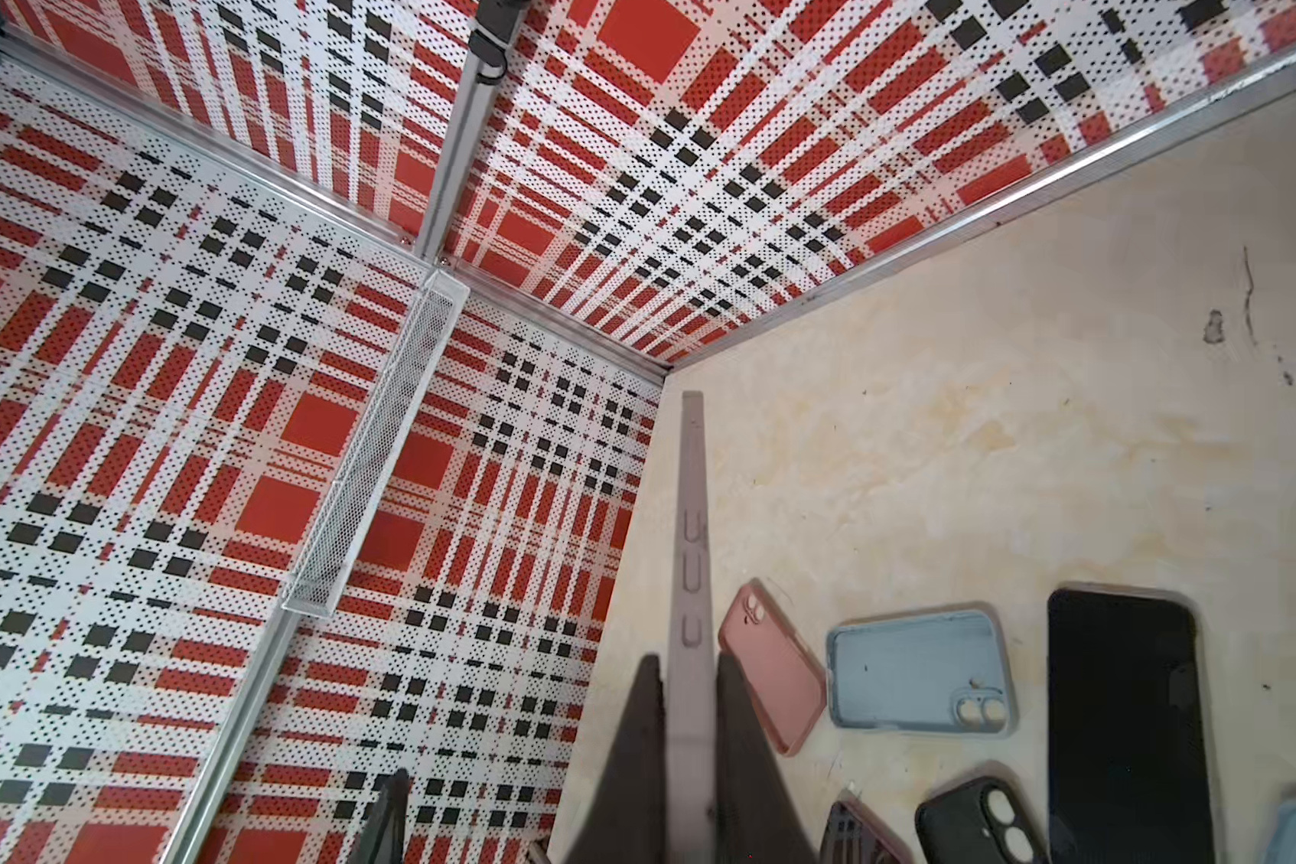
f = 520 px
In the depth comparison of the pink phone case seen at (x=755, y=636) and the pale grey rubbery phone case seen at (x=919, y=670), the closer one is the pale grey rubbery phone case.
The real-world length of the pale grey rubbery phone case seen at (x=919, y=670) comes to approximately 14cm.
